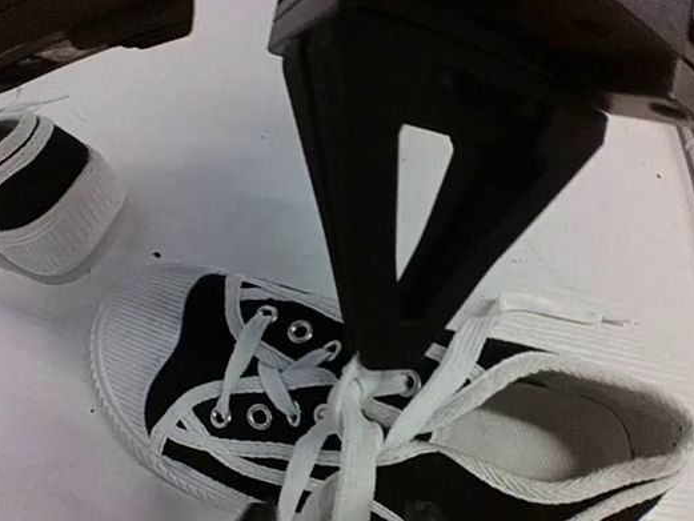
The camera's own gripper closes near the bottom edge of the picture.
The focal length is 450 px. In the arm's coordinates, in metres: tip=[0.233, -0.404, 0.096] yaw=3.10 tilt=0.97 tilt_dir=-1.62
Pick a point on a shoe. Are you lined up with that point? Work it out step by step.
Shoe: pixel (20, 191)
Going straight down, the gripper lands at: (346, 519)
Offset right in the image ≈ -0.157 m
Offset up in the image ≈ 0.128 m
Image right, in the arm's axes = (cos(yaw), sin(yaw)) = (cos(3.10), sin(3.10)) = (-0.999, 0.042)
Image up, in the arm's axes = (-sin(yaw), cos(yaw)) = (-0.042, -0.999)
Move = offset right × image right + offset up × image up = -0.157 × (-0.999, 0.042) + 0.128 × (-0.042, -0.999) = (0.151, -0.134) m
Target = tip + move = (0.233, -0.404) + (0.151, -0.134) = (0.384, -0.538) m
Distance to move = √(0.151² + (-0.134)²) = 0.202 m
Lined up (within 0.02 m)? 0.202 ≥ 0.02, so no
